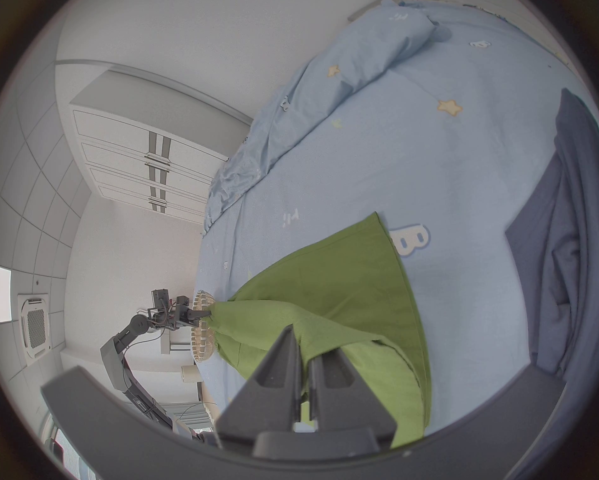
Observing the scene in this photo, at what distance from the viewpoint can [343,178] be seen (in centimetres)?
25.8

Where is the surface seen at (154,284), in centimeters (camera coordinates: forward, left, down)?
(237.5, 272.1, 82.9)

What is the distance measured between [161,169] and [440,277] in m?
1.852

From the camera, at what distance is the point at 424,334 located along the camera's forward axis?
0.123m

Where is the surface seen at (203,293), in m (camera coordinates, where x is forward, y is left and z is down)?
(0.569, 0.378, 0.209)

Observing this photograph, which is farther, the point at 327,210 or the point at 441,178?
the point at 327,210

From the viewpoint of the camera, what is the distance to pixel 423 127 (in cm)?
16.3

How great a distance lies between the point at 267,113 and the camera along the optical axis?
0.492m

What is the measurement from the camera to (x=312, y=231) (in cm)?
28.5

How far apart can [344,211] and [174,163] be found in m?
1.534

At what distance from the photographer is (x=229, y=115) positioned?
3.918 ft

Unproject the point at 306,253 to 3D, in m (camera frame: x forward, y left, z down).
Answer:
(0.274, -0.012, 0.023)

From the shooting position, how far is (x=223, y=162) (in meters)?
1.168

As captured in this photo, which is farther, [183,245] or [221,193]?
[183,245]

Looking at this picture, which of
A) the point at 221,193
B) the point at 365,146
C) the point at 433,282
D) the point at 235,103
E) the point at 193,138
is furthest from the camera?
the point at 235,103

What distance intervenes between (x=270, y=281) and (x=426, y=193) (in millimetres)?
286

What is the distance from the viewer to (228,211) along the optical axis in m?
0.759

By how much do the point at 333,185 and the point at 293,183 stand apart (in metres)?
0.128

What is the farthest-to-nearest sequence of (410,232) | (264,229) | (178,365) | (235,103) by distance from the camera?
(178,365) > (235,103) > (264,229) > (410,232)

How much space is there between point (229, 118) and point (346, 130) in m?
1.455

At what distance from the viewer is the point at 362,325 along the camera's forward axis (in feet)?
0.548

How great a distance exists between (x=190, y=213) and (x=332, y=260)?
2.323 metres
